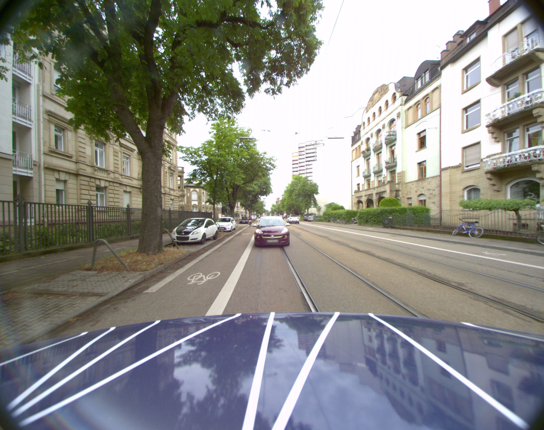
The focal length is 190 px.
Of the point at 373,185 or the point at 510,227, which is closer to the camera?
the point at 510,227

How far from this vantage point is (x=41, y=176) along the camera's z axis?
39.7 feet

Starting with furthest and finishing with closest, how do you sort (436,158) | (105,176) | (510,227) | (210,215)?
(210,215), (436,158), (105,176), (510,227)

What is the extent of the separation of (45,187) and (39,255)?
29.2 ft

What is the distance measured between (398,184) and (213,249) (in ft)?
80.4

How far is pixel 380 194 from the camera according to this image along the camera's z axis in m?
26.0

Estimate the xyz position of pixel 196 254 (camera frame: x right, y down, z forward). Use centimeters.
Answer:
(-352, 172, 873)

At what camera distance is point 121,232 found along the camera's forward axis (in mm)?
11500

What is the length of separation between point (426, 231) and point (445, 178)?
28.6 ft

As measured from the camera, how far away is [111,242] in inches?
398

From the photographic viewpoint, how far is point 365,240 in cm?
1182

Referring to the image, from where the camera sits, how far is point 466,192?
56.5 ft

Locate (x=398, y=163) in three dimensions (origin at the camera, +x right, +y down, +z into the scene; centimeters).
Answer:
(1619, -687, 2469)

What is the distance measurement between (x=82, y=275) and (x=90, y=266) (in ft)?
4.24

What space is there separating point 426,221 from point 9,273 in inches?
972

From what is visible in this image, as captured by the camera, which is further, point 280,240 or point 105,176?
point 105,176

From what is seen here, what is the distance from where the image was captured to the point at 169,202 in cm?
2789

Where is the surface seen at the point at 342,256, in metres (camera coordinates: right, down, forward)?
(2.69, 1.52, 7.41)

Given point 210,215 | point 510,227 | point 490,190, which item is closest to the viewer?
point 510,227

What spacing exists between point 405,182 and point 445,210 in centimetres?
650

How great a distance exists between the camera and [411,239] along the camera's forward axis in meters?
12.2

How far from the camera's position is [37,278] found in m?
5.03

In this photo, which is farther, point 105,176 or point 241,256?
point 105,176
